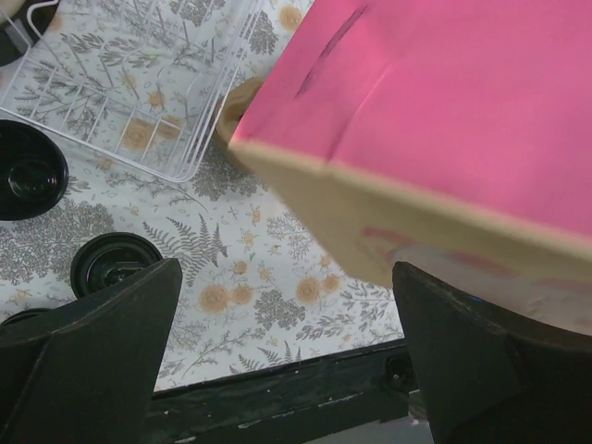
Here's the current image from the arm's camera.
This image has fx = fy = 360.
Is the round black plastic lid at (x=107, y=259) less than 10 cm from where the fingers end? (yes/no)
no

